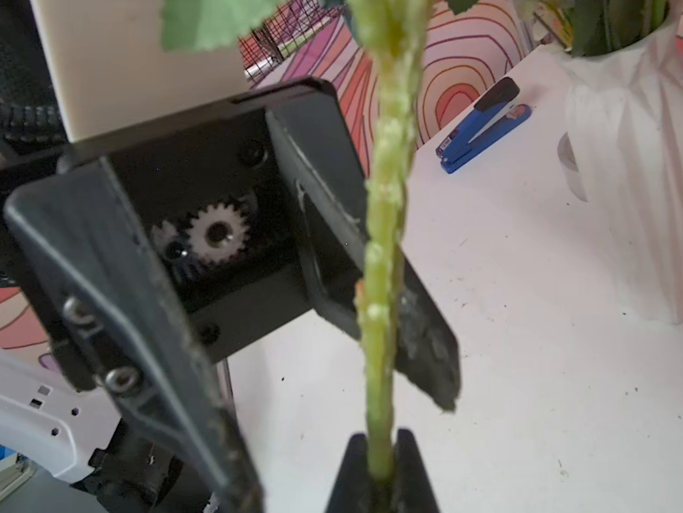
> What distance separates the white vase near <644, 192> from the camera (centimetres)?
27.5 cm or so.
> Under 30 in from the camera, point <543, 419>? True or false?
true
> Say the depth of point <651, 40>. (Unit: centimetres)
It's 20.9 cm away.
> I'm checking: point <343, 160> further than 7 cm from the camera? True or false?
true
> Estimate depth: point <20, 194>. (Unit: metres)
0.103 m from the camera.
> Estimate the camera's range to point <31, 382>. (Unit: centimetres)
40.3 cm from the camera.
